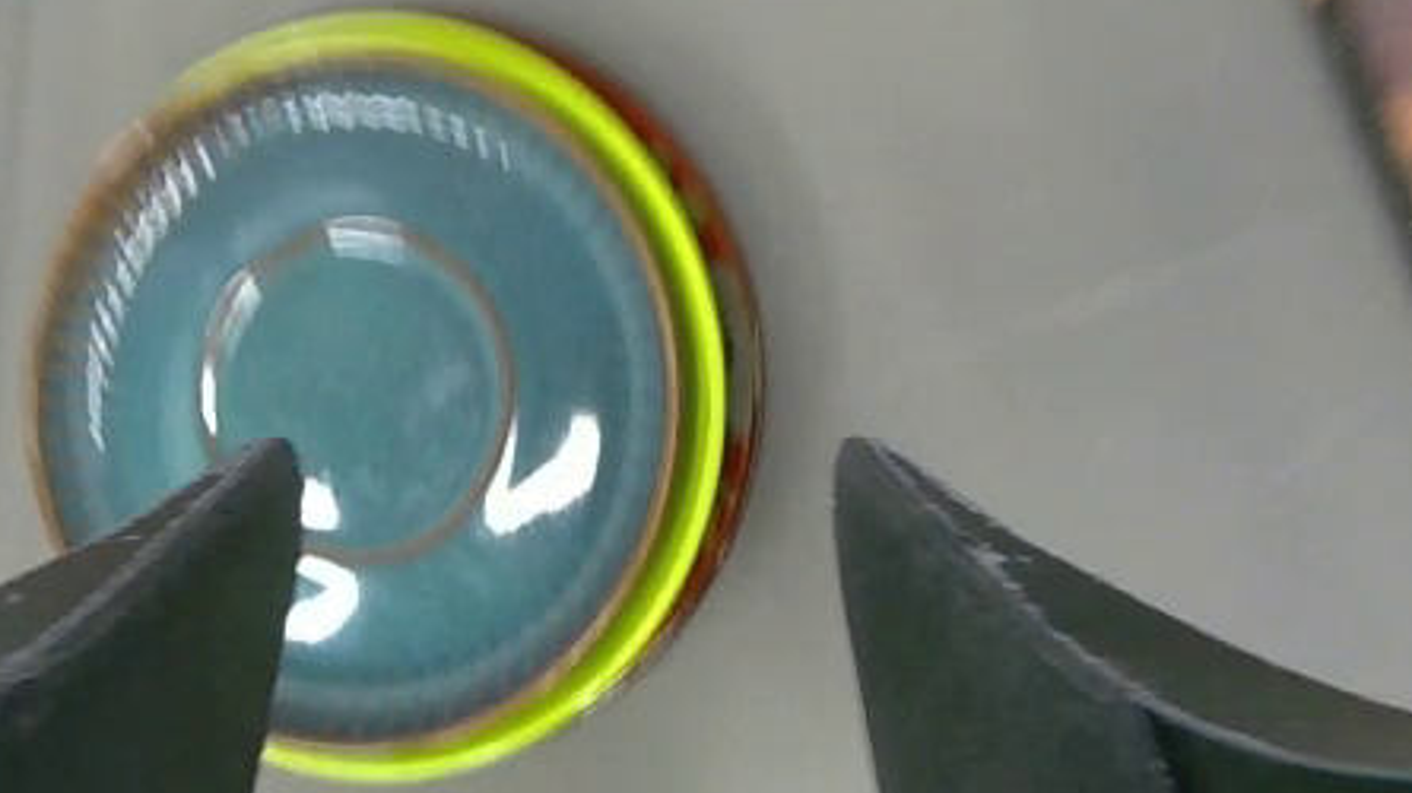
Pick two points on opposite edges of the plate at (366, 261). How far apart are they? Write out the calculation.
True span ≈ 14.0 cm
Edges: (119, 160), (617, 608)
Span in the image = √((617 - 119)² + (608 - 160)²) = 670 px
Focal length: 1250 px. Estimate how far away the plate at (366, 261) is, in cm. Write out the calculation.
Depth = focal length × true span / span in the image = 1250 × 14.0 / 670 = 26.1 cm
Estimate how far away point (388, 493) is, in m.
0.250
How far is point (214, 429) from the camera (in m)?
0.264
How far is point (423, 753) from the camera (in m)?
0.242
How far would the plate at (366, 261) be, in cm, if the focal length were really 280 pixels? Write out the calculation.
Depth = focal length × true span / span in the image = 280 × 14.0 / 670 = 5.9 cm
